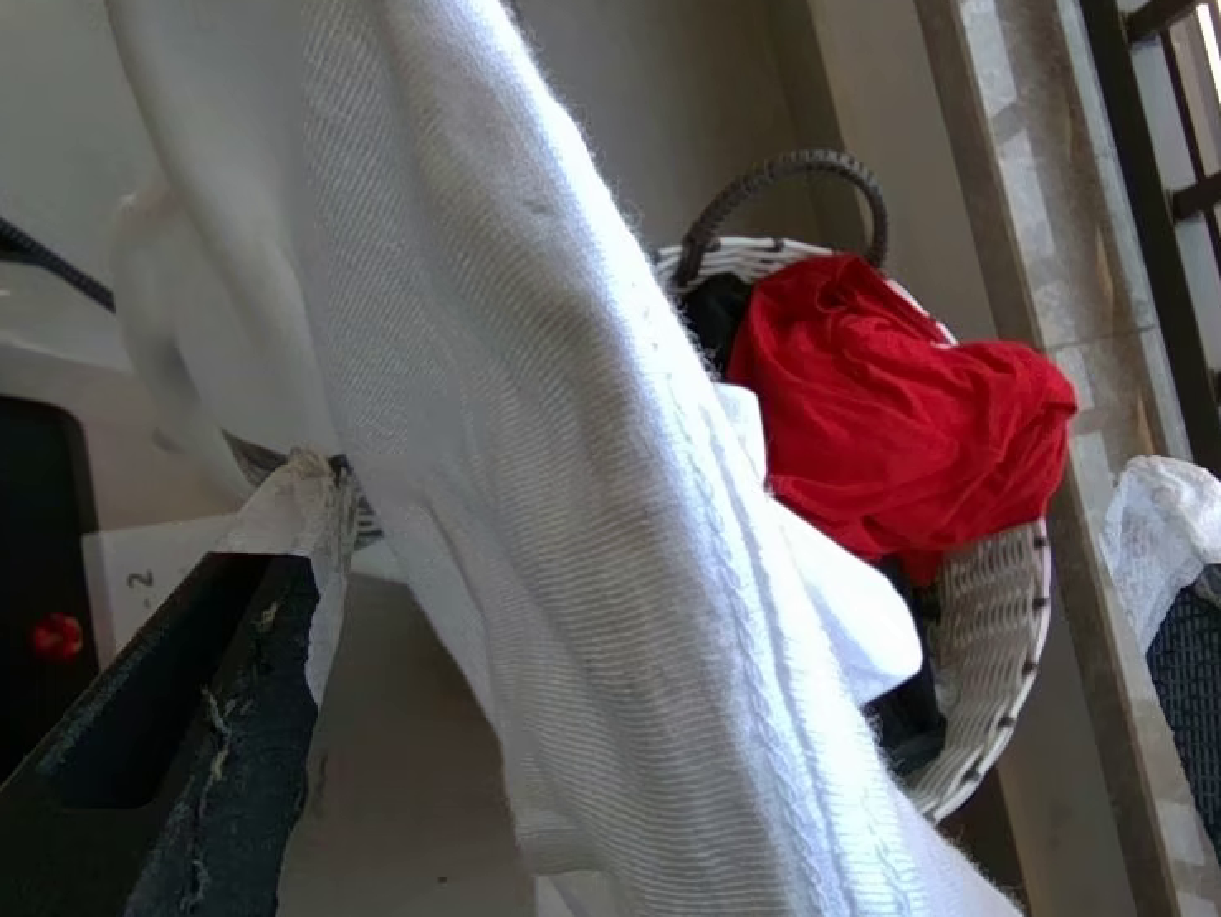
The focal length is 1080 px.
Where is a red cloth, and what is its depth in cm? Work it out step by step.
Location: (914, 422)
Edges: (735, 341), (1045, 506)
Apparent size = sqrt((1045 - 735)^2 + (506 - 341)^2) = 351 px
True size: about 22.0 cm
Distance from the camera = focal length * true size / apparent size = 1080 * 22.0 / 351 = 67.7 cm
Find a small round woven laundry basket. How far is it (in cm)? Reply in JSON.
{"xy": [986, 633], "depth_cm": 71.1}
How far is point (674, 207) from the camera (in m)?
1.006
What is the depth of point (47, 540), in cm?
59.4
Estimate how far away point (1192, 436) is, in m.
0.758
